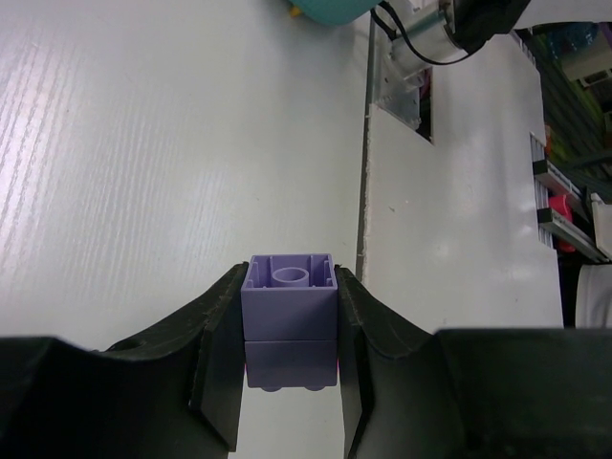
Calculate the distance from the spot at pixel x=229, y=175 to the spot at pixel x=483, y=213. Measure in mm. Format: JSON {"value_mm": 443}
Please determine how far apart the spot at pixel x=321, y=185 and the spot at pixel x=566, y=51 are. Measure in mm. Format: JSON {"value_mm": 5140}
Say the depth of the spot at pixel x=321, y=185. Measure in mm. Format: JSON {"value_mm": 369}
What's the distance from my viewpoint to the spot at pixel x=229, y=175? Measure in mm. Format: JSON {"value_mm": 303}
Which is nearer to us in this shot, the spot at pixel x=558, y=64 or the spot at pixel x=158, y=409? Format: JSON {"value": "spot at pixel x=158, y=409"}
